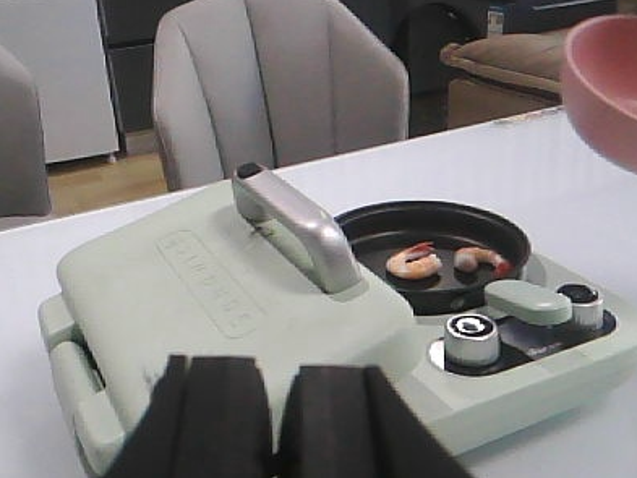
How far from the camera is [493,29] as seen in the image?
215.1cm

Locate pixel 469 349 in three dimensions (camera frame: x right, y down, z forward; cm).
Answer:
(9.1, 6.7, 48.8)

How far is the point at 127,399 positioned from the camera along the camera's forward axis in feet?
1.39

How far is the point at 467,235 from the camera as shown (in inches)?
26.09

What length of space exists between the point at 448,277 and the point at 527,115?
2.089 ft

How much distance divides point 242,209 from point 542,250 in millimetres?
348

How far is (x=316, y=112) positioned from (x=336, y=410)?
1425 mm

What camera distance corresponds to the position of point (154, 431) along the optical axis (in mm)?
92

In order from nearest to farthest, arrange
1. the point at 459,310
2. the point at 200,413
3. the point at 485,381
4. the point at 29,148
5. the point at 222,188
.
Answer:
the point at 200,413
the point at 485,381
the point at 459,310
the point at 222,188
the point at 29,148

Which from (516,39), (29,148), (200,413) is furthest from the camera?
(516,39)

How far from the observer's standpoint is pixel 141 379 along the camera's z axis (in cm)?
43.0

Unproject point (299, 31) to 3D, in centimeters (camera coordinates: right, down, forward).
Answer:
(-3.7, -38.8, 148.2)

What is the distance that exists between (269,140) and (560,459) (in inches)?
42.67

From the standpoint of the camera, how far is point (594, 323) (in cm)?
52.5

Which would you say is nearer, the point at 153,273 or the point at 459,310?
the point at 153,273

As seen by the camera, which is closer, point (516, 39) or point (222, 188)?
point (222, 188)

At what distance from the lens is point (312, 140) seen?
1.51 m

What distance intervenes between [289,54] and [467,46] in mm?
690

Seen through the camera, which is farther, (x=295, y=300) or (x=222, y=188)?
(x=222, y=188)

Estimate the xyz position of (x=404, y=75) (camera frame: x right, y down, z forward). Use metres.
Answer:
(0.155, -0.297, 1.449)

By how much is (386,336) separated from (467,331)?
90mm

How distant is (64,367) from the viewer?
1.605 feet

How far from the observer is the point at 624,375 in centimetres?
52.0
